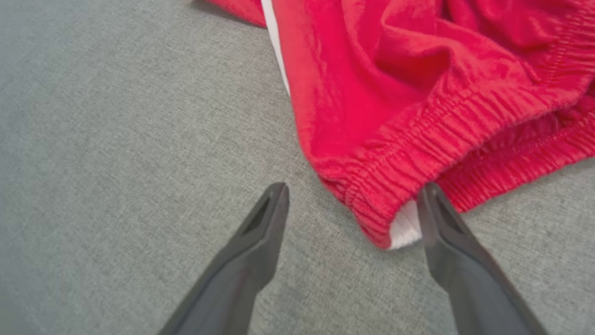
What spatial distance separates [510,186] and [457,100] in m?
0.042

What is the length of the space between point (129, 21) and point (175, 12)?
0.123 ft

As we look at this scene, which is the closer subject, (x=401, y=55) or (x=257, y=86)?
(x=401, y=55)

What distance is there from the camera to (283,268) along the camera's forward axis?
127 mm

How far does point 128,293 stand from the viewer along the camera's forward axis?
0.490ft

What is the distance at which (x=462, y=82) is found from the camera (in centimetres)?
9.8

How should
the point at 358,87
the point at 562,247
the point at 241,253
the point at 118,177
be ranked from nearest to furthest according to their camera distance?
the point at 241,253, the point at 562,247, the point at 358,87, the point at 118,177

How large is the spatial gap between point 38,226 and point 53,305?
46 millimetres

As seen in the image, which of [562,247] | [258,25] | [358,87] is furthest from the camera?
[258,25]

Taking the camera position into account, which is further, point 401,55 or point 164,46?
point 164,46

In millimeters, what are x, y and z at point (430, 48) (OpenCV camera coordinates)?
(46, -41, 105)

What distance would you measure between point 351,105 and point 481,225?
0.068 m

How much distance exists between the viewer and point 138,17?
0.242 metres

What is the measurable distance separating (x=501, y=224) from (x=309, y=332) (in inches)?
3.14

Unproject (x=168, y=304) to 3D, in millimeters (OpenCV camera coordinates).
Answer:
(-53, 57, 140)

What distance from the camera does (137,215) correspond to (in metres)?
0.163

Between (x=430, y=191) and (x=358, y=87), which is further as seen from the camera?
(x=358, y=87)

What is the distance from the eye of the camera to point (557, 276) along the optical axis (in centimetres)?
9.6

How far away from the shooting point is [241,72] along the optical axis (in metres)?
0.182

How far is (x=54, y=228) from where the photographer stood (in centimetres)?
18.0

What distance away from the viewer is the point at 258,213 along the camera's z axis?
0.093 meters

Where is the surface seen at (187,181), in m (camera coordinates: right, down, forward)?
(-0.052, 0.007, 0.160)

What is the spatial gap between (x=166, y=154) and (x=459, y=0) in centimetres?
15.6
